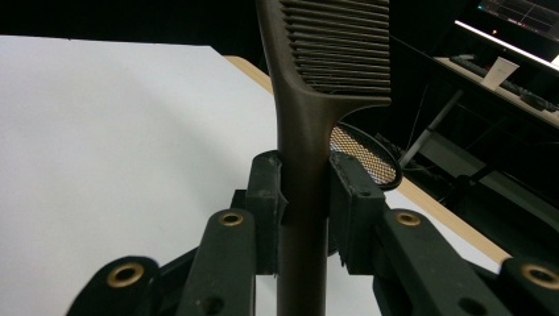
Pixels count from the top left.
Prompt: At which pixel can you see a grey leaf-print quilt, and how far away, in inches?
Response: I can't tell, because I don't see any grey leaf-print quilt.

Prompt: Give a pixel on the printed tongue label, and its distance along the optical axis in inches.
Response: This image doesn't seem to have a printed tongue label in it.

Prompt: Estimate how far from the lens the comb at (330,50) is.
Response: 3.3 inches.

